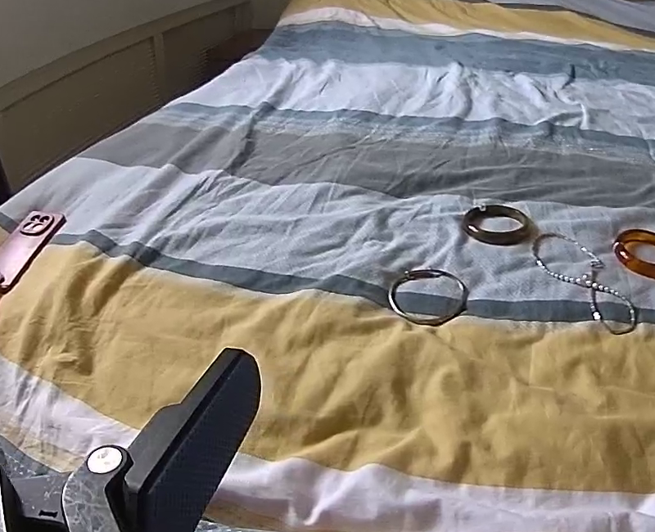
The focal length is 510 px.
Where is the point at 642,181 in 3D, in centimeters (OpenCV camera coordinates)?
(41.4, -10.9, 56.9)

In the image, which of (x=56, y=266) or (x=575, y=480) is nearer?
(x=575, y=480)

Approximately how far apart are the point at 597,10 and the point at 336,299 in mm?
1476

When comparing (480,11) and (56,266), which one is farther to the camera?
(480,11)

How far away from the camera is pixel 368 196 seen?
60.5cm

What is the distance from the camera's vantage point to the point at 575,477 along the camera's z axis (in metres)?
0.28

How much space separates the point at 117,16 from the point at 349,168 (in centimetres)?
126.9

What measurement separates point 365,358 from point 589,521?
0.21 meters

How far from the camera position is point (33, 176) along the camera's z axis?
128.2cm

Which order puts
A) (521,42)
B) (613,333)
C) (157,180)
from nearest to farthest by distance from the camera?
(613,333), (157,180), (521,42)

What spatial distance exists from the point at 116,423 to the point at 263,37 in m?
2.02

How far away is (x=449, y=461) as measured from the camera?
31.2 centimetres

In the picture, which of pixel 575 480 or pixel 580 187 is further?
pixel 580 187

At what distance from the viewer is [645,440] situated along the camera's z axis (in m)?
0.28

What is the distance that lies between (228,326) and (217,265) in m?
0.09

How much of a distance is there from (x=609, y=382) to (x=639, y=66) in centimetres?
105.0

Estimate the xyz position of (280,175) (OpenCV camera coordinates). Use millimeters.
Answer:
(-66, -120, 677)

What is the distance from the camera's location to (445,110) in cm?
82.1

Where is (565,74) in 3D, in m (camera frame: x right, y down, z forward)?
(0.510, -0.421, 0.960)

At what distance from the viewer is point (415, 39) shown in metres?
1.25

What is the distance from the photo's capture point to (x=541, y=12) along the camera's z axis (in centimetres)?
132.1

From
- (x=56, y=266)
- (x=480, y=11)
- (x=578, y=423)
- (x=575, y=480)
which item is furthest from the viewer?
(x=480, y=11)

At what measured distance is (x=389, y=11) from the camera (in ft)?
4.71
